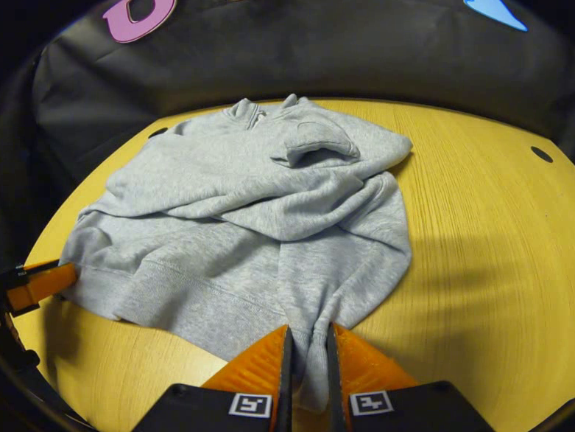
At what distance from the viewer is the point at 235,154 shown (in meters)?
0.26

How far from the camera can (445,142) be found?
278 mm

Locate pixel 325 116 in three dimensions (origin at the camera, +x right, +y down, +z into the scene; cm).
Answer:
(4.9, -15.8, 30.0)

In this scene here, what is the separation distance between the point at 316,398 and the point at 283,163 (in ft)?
0.69

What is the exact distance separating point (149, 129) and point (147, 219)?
504 millimetres

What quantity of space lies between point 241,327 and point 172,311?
54mm

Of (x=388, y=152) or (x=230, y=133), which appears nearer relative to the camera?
(x=388, y=152)

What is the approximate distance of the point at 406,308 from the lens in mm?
134

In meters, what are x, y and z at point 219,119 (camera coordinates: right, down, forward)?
(-0.129, -0.205, 0.396)

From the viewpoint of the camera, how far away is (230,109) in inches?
16.06

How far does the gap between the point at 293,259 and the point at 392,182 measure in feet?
0.37

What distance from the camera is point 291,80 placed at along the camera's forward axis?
447 mm

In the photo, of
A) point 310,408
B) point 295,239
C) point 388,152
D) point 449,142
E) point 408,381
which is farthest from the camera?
point 449,142

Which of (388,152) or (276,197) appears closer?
(276,197)

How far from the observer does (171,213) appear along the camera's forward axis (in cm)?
21.4

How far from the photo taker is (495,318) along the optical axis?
106 millimetres

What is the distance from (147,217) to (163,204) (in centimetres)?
3.7

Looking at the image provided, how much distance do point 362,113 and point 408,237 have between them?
0.32 metres

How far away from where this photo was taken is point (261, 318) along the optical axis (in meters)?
0.14

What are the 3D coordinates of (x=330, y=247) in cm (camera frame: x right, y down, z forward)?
(3.1, 2.6, 16.9)

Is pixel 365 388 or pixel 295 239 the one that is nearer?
pixel 365 388

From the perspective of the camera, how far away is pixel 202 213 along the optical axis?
19.6 centimetres

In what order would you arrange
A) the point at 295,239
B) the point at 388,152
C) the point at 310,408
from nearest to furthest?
the point at 310,408 → the point at 295,239 → the point at 388,152
